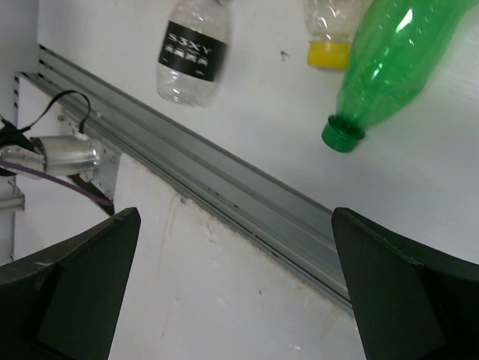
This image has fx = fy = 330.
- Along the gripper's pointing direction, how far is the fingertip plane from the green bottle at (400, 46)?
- Close to 104 millimeters.
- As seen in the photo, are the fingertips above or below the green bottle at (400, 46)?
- In the photo, the fingertips are below the green bottle at (400, 46).
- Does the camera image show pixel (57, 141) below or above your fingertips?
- Pixel (57, 141) appears above the fingertips in the camera image.
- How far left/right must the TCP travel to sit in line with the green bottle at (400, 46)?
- From here, 103 millimeters right.
